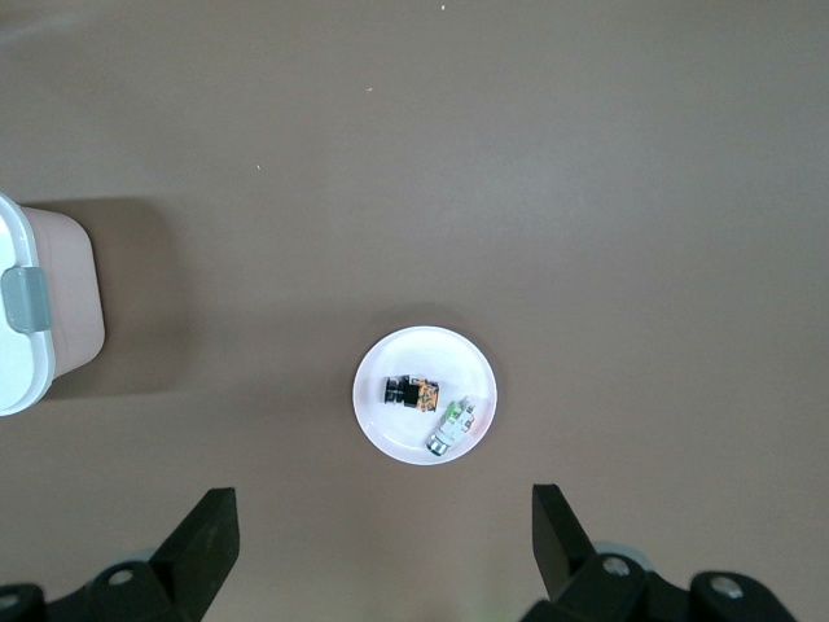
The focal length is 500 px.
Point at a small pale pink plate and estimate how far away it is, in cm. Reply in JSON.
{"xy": [387, 441], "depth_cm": 65.5}
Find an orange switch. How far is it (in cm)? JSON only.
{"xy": [403, 391], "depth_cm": 62.8}
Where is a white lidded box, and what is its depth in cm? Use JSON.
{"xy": [27, 337], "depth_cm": 49.7}
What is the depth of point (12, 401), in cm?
50.9
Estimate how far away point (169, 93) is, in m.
0.609
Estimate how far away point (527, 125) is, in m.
0.605
